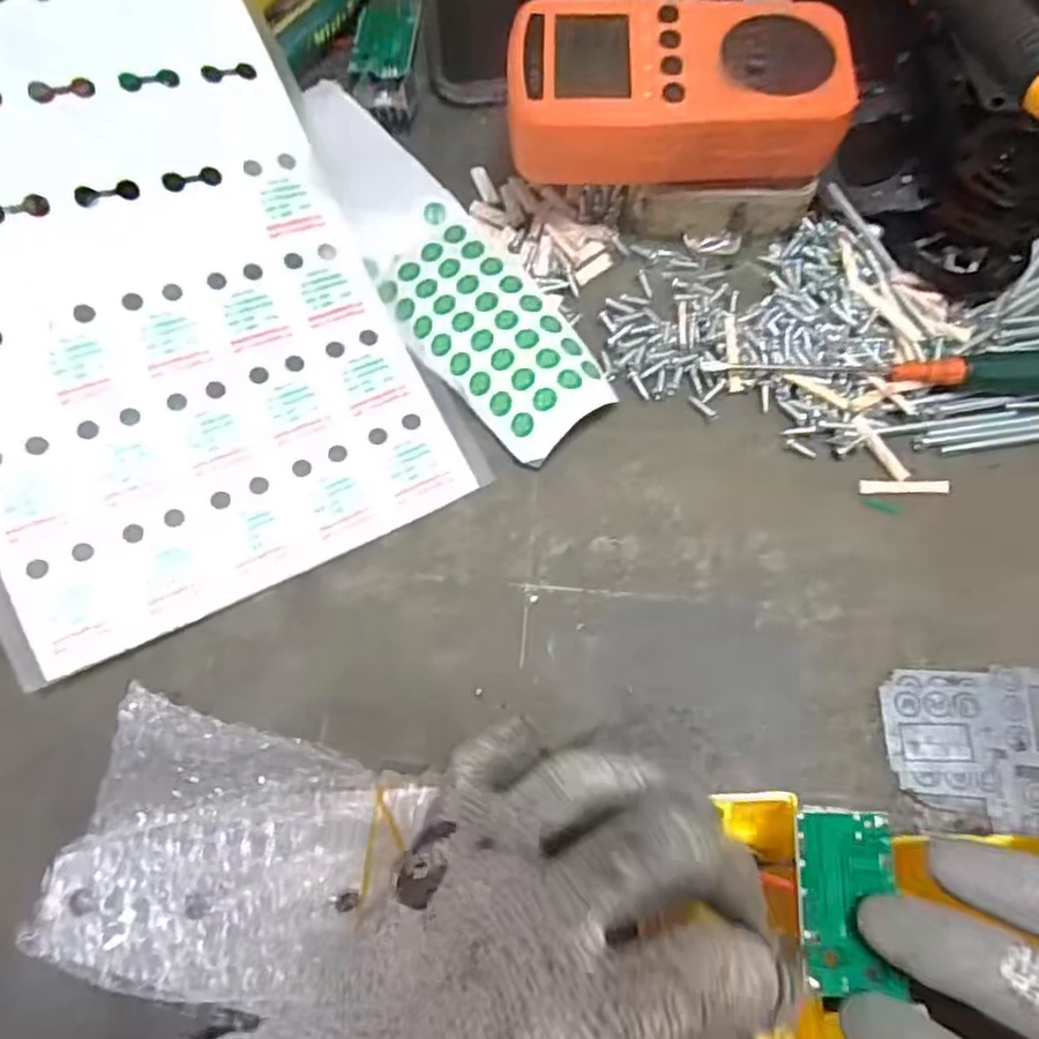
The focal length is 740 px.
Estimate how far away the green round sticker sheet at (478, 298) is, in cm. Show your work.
Edges: (304, 90), (611, 405)
True size ≈ 18.5 cm
Apparent size = √((611 − 304)² + (405 − 90)²) = 440 px
Distance = focal length × true size / apparent size = 740 × 18.5 / 440 = 31.1 cm
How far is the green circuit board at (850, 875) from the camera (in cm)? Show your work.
Edges: (827, 807), (848, 997)
True size ≈ 5.3 cm
Apparent size = √((848 − 827)² + (997 − 807)²) = 191 px
Distance = focal length × true size / apparent size = 740 × 5.3 / 191 = 20.5 cm
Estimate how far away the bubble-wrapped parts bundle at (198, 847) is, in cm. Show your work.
Edges: (118, 709), (413, 839)
True size ≈ 10.1 cm
Apparent size = √((413 − 118)² + (839 − 709)²) = 322 px
Distance = focal length × true size / apparent size = 740 × 10.1 / 322 = 23.2 cm
